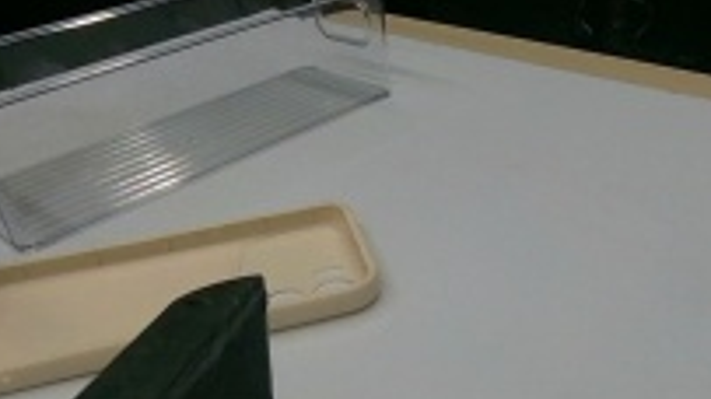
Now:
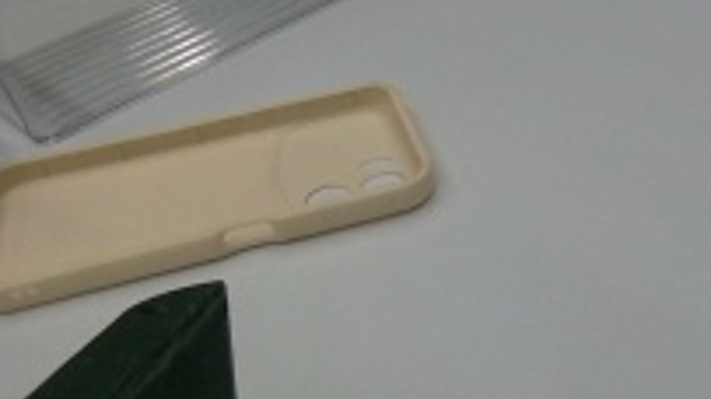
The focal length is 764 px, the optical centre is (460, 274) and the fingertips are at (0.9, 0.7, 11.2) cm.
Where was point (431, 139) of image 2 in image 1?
[379, 250]
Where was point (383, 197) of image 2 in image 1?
[333, 299]
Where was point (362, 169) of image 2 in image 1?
[316, 276]
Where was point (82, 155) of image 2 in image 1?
[61, 261]
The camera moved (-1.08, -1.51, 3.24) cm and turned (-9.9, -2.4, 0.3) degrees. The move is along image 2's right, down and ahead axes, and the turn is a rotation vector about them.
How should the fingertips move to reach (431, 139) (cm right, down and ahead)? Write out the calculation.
Match in image 1: (379, 250)
Lens distortion: small, but there's too little parallax to triangulate reliably
Depth by eye: about 31.0 cm
Right of the camera = (x - centre x) * depth / focal length = (431 - 460) * 31.0 / 764 = -1.2 cm
Down from the camera = (y - centre y) * depth / focal length = (139 - 274) * 31.0 / 764 = -5.5 cm
From the fingertips = (right, down, depth) - fingertips = (-1.2, -5.5, 31.0) - (0.9, 0.7, 11.2) = (-2.1, -6.2, 19.8) cm
Between the fingers? no
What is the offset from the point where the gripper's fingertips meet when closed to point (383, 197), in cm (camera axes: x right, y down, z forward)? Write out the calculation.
Match in image 1: (333, 299)
Lens distortion: small
With the camera's turn undone = (333, 299) rotated by (9.9, 2.4, -0.3) degrees = (365, 167)
Disparity in y = 167 - 197 = -30 px
Pixels from centre = 167 - 274 = -107 px
Depth = (focal length * move down - pixels from centre * move ahead) / disparity = (764 * (-1.51) - (-107) * 3.24) / (-30) = (-1153.64 - (-346.68)) / (-30) = -806.96 / (-30) = 26.9 cm
Right of the camera = (x - centre x) * depth / focal length = (383 - 460) * 26.9 / 764 = -2.7 cm
Down from the camera = (y - centre y) * depth / focal length = (197 - 274) * 26.9 / 764 = -2.7 cm
From the fingertips = (right, down, depth) - fingertips = (-2.7, -2.7, 26.9) - (0.9, 0.7, 11.2) = (-3.6, -3.4, 15.7) cm
Between the fingers? no
